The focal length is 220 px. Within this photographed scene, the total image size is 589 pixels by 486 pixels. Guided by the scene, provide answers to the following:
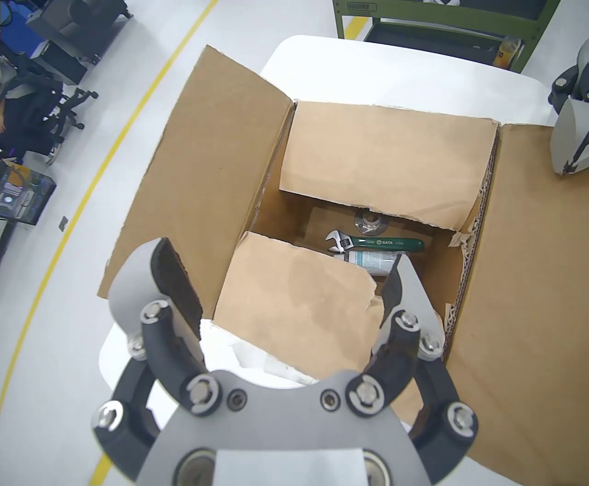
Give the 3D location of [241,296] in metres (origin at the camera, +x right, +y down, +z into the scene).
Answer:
(-0.053, 0.060, 0.257)

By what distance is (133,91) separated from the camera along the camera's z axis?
1.839 m

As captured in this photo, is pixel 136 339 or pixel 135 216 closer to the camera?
pixel 136 339

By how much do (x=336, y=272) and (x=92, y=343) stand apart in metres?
1.864

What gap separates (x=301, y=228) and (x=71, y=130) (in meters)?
2.980

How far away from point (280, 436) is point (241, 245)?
0.231m

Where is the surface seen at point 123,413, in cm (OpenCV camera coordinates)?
(-4.9, 5.1, 6.2)

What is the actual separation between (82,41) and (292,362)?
3.702m

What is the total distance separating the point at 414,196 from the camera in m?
0.238

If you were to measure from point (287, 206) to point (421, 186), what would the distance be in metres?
0.185

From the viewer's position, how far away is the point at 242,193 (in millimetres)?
271

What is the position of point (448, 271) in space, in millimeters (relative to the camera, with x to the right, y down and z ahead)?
(169, 28, 223)

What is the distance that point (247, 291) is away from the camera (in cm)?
25.6

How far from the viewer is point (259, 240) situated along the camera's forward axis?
0.264 m

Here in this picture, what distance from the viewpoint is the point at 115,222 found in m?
1.531

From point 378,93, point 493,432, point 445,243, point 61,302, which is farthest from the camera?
point 61,302

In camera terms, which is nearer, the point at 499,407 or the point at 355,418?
the point at 355,418

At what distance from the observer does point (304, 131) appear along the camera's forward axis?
0.285m

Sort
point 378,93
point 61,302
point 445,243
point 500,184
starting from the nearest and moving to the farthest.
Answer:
point 500,184, point 445,243, point 378,93, point 61,302

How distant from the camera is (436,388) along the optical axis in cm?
7.2

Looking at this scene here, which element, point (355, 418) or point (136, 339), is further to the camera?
point (136, 339)

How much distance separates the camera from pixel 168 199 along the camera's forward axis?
0.237 meters

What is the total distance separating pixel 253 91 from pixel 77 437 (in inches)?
87.12
